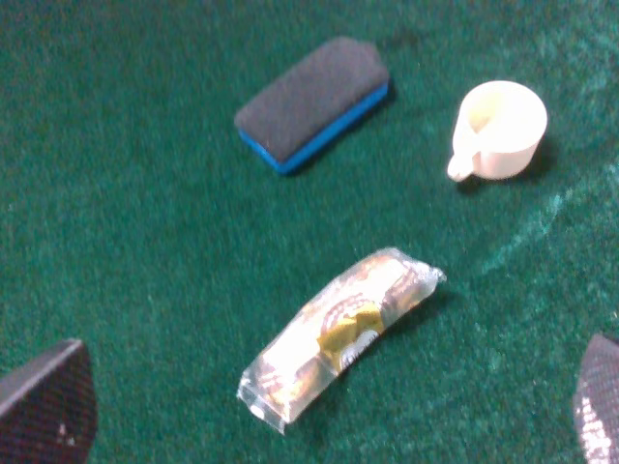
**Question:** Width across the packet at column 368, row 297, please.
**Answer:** 43mm.

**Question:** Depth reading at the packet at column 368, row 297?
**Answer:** 339mm.

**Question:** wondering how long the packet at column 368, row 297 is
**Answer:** 128mm.

